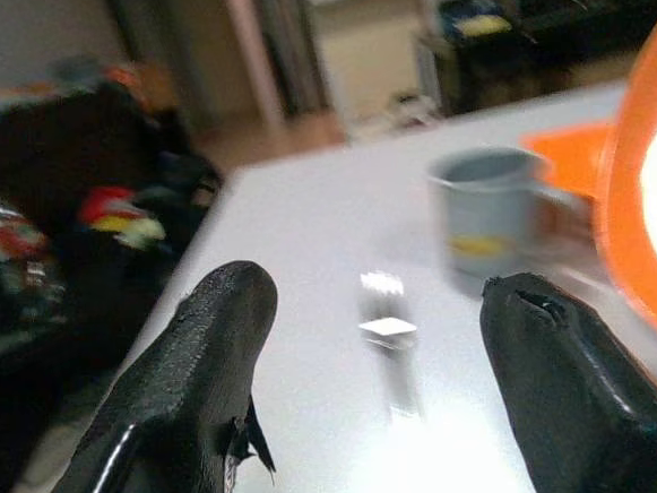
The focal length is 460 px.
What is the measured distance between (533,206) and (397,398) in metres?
0.17

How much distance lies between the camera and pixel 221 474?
0.07 metres

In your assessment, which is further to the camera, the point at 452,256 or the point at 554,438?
the point at 452,256

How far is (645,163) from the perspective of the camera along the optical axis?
247 mm

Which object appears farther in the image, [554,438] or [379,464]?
[379,464]

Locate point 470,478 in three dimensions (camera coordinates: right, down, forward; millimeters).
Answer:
(73, 119, 231)

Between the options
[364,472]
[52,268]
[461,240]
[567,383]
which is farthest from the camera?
[52,268]

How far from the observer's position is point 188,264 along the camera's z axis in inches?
21.26

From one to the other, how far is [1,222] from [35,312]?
1.239ft

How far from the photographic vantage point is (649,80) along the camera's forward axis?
24.5 cm

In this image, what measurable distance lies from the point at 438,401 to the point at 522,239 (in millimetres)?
144

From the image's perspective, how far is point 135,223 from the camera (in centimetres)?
135.9

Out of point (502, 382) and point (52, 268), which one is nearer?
point (502, 382)

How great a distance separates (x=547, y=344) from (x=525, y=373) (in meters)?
0.01

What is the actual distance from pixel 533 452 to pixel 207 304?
0.201 ft

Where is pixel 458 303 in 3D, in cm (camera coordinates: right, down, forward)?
(10.2, 4.5, 35.7)

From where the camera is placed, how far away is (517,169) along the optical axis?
364mm

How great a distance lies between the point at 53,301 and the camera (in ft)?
3.34

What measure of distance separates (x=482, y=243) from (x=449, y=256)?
40 millimetres

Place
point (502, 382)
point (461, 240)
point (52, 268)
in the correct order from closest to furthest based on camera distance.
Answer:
point (502, 382)
point (461, 240)
point (52, 268)

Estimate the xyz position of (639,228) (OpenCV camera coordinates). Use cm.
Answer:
(16.6, -0.9, 24.0)

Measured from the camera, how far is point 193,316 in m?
0.07

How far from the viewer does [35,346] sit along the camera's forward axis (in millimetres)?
910
